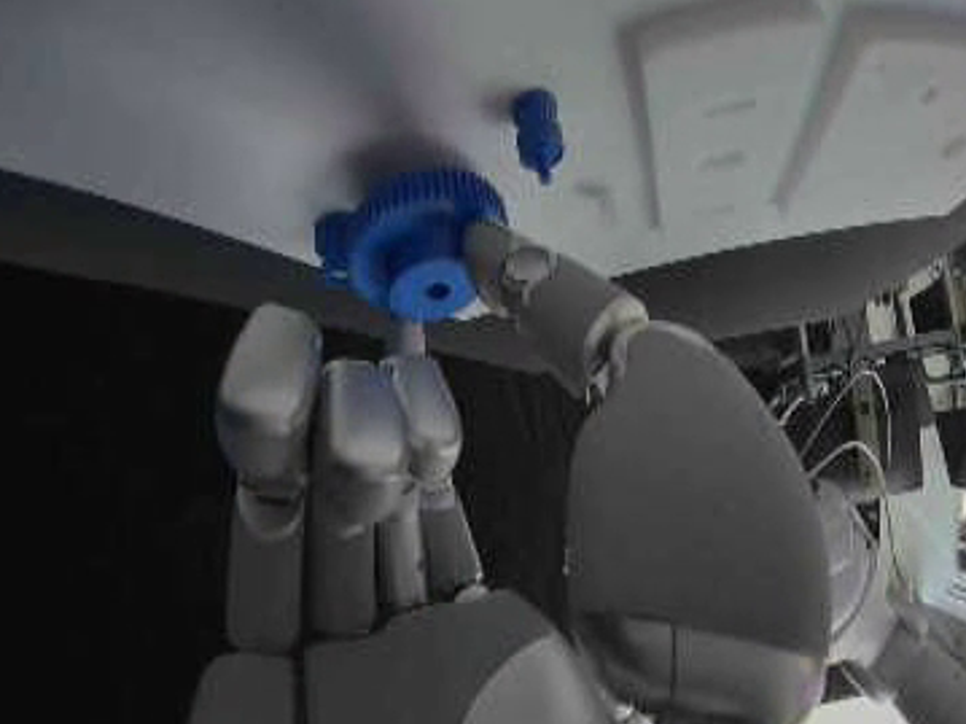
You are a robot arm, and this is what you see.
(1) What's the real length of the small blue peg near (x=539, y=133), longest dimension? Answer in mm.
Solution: 23 millimetres
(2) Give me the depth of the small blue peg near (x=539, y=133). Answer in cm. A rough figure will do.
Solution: 9 centimetres
